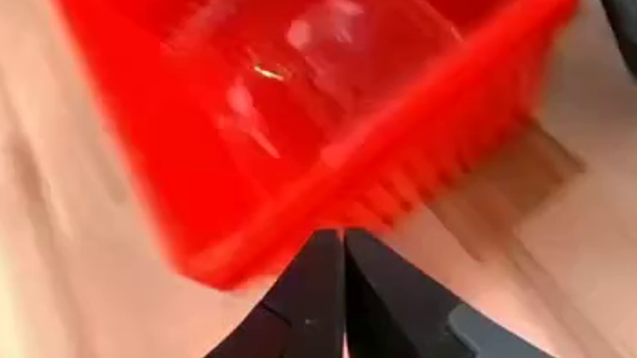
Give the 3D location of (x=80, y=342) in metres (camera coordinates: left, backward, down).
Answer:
(0.099, -0.241, 0.068)

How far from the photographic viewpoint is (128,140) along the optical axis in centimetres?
17.3

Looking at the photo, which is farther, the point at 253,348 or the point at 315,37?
the point at 315,37

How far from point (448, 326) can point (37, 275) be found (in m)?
0.248

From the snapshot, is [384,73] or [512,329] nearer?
[512,329]

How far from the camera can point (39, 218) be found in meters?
0.283

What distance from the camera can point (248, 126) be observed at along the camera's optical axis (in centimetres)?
23.8

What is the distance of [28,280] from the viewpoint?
0.268 meters

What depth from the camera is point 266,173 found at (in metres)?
0.226

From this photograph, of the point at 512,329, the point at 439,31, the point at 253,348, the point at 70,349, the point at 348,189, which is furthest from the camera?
the point at 70,349

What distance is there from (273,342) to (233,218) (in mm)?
135

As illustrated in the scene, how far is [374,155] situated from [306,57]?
0.107 metres

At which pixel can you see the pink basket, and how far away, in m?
(313,24), 0.243 m

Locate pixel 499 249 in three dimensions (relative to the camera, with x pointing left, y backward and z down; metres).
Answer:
(-0.055, -0.185, 0.022)

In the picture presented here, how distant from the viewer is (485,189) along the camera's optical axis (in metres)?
0.194

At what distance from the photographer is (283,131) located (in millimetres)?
231

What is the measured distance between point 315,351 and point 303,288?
0.053ft

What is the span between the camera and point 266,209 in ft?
0.477
